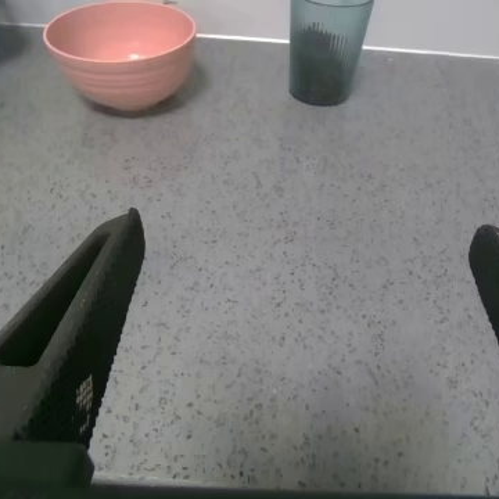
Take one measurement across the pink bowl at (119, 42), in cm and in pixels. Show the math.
Actual span ~ 12.9 cm
Edges: (53, 56), (193, 56)
Apparent span = 193 - 53 = 140 px
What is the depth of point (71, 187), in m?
0.394
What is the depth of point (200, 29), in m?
0.609
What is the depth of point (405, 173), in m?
0.427
